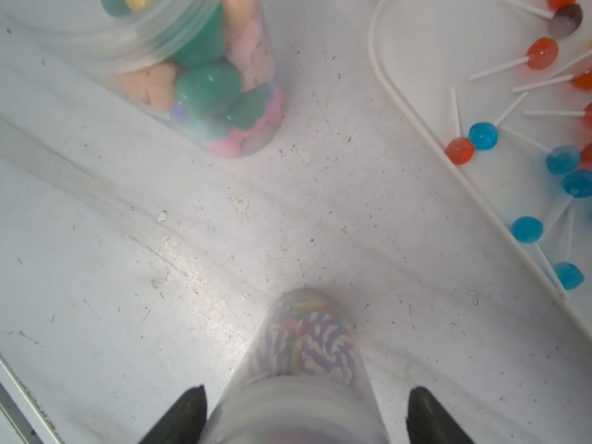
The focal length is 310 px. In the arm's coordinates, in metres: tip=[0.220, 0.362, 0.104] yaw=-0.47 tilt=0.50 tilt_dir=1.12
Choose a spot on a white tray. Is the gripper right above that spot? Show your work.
White tray: pixel (444, 30)
Going straight down, the gripper lands at: (309, 326)
Gap right in the picture ≈ 0.076 m
Gap up in the picture ≈ 0.159 m
Picture right, in the arm's axes = (cos(yaw), sin(yaw)) = (cos(-0.47), sin(-0.47)) = (0.892, -0.453)
Picture up, in the arm's axes = (-sin(yaw), cos(yaw)) = (0.453, 0.892)
Move = gap right · picture right + gap up · picture up = 0.076 · (0.892, -0.453) + 0.159 · (0.453, 0.892) = (0.140, 0.107) m
Goal = tip + move = (0.220, 0.362) + (0.140, 0.107) = (0.360, 0.469) m
Length of the move = √(0.140² + 0.107²) = 0.176 m
Lined up (within 0.02 m)? 0.176 ≥ 0.02, so no
